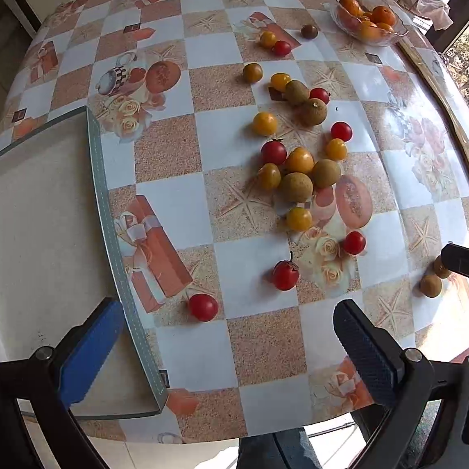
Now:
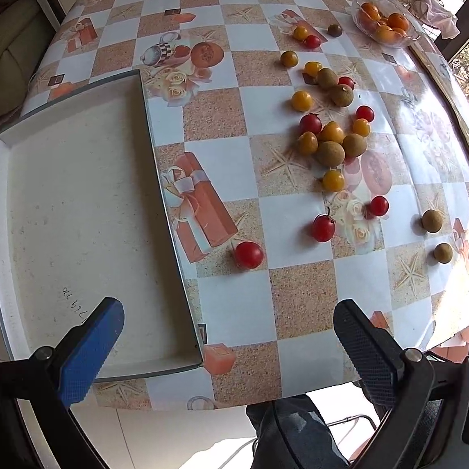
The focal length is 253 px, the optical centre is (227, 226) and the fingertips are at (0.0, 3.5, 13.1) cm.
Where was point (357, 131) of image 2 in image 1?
[330, 155]
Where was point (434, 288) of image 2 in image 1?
[419, 323]
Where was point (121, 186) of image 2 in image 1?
[77, 235]
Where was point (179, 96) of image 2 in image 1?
[131, 130]
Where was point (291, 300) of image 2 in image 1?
[252, 349]
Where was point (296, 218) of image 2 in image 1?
[256, 264]
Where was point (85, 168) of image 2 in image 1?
[44, 216]
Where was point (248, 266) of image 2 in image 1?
[202, 319]
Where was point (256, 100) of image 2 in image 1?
[213, 127]
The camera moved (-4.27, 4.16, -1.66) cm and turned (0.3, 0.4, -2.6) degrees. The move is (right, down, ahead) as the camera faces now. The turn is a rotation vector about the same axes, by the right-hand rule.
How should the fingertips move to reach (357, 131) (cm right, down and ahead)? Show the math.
Same point in image 1: (330, 155)
Lens distortion: too large to triangulate
Depth ≈ 23.7 cm
Right of the camera ≈ 14.3 cm
Down from the camera ≈ -10.4 cm
Offset = (right, down, depth) - fingertips = (14.3, -10.4, 23.7) - (0.0, 3.5, 13.1) = (14.3, -13.9, 10.6) cm
Would closing now pinch that exact spot? no
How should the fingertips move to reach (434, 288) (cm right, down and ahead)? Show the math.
Same point in image 1: (419, 323)
Lens distortion: too large to triangulate
Depth ≈ 21.5 cm
Right of the camera ≈ 24.2 cm
Down from the camera ≈ 7.1 cm
Offset = (right, down, depth) - fingertips = (24.2, 7.1, 21.5) - (0.0, 3.5, 13.1) = (24.2, 3.6, 8.4) cm
Would closing now pinch that exact spot? no
